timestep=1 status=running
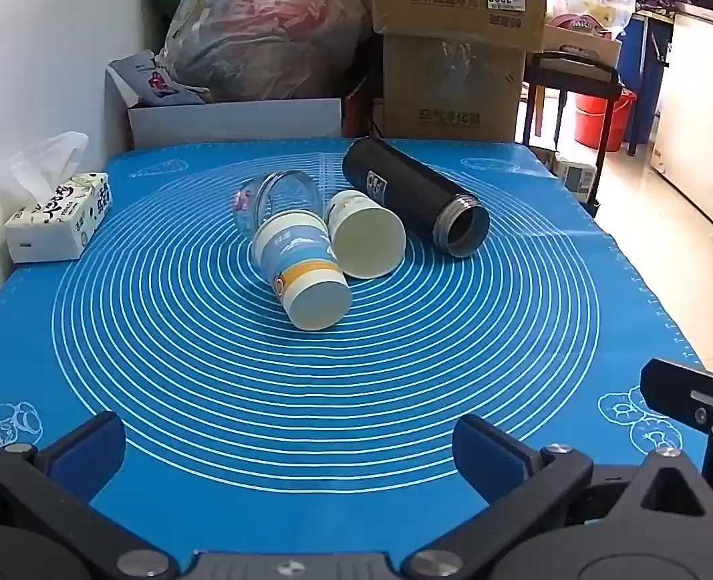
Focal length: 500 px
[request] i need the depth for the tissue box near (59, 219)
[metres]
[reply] Its depth is about 0.444 m.
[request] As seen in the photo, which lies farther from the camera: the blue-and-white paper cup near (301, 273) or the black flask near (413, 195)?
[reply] The black flask lies farther out.
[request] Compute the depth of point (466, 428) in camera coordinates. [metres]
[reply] Estimated at 0.134 m.
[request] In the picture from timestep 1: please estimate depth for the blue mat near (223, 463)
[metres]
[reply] I'd say 0.289 m.
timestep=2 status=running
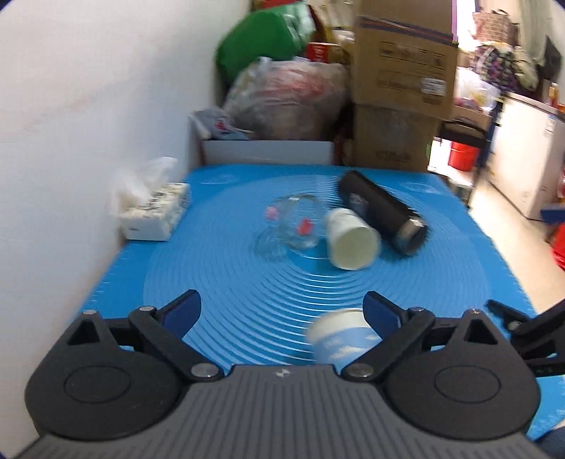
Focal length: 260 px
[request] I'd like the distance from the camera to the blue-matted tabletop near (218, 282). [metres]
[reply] I'd estimate 0.341 m.
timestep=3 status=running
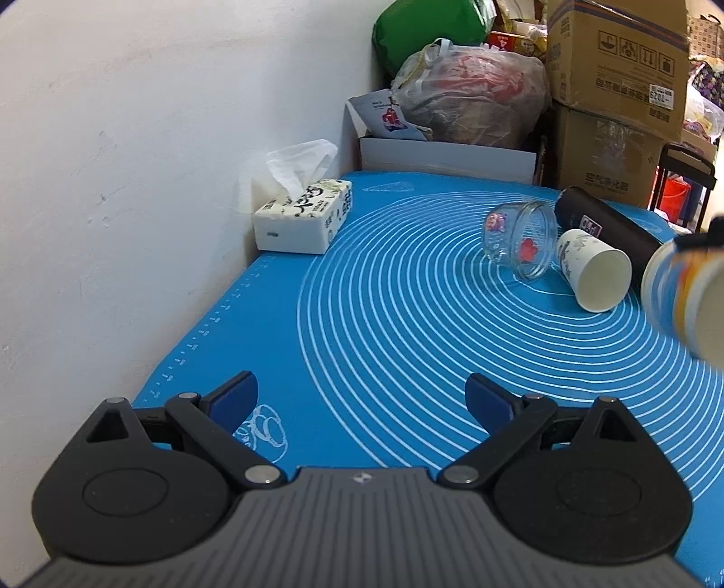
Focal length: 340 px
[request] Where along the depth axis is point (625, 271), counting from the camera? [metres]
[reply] 0.253 m.
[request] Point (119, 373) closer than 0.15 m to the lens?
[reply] nope
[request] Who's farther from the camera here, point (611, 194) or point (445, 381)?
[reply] Point (611, 194), I'd say.
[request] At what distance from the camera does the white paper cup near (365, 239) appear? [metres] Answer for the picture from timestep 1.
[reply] Estimated at 0.438 m.
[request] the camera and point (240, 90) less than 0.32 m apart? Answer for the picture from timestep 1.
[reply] nope
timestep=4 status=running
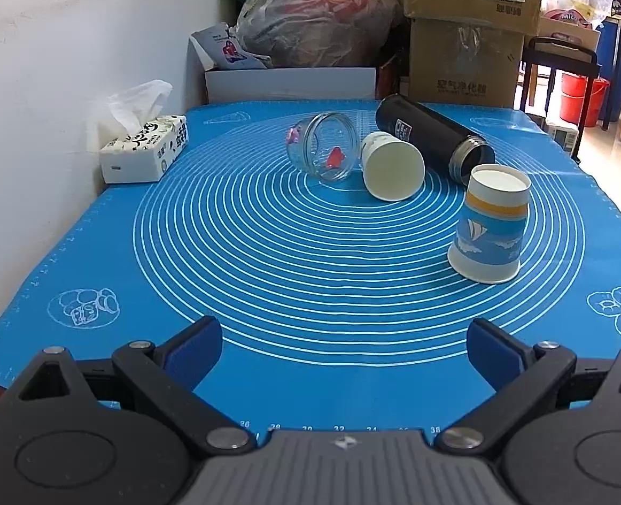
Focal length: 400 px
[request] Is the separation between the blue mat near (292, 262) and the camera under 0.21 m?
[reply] nope
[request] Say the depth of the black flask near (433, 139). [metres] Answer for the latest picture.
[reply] It's about 0.450 m away.
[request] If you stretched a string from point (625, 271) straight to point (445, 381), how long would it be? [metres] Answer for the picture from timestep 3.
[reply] Just about 0.212 m.
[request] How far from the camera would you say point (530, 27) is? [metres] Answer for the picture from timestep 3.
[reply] 0.718 m.
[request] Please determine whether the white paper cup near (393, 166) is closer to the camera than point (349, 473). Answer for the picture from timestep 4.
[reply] nope
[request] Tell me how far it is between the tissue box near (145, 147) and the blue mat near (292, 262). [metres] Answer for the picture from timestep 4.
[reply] The distance is about 0.269 m.
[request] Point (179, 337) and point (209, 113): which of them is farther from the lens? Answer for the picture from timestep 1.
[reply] Point (209, 113) is further away.
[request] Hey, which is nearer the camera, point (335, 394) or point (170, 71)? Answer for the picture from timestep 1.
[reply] Point (335, 394), it seems.
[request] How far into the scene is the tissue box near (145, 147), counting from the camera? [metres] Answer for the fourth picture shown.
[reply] 0.471 m from the camera.
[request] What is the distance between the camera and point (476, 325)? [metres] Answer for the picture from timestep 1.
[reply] It's about 0.406 m away.
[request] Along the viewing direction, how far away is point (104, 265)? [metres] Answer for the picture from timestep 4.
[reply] About 0.364 m from the camera.
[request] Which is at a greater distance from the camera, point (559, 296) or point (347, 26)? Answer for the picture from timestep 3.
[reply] Point (347, 26) is the more distant one.
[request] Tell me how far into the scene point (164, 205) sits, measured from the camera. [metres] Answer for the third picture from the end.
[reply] About 0.413 m.
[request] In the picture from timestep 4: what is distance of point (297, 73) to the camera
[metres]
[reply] 0.727 m or so.
